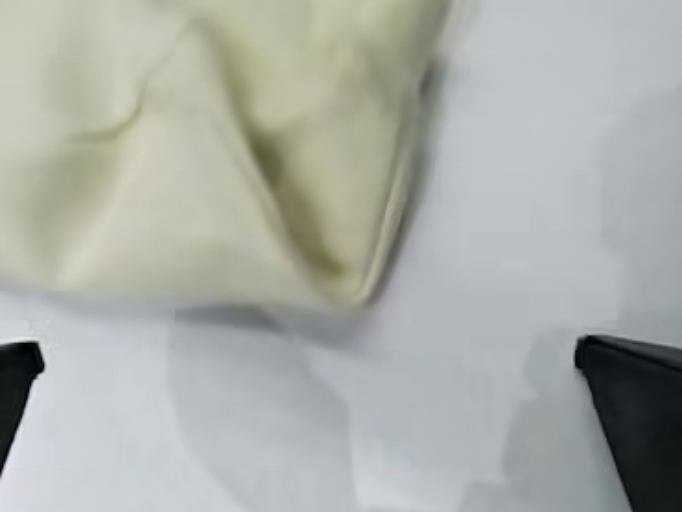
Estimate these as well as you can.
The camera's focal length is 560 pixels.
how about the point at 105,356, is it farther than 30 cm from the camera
No
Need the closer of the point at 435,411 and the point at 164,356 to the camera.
The point at 435,411
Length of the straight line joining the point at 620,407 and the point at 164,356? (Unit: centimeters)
Approx. 10.6 cm
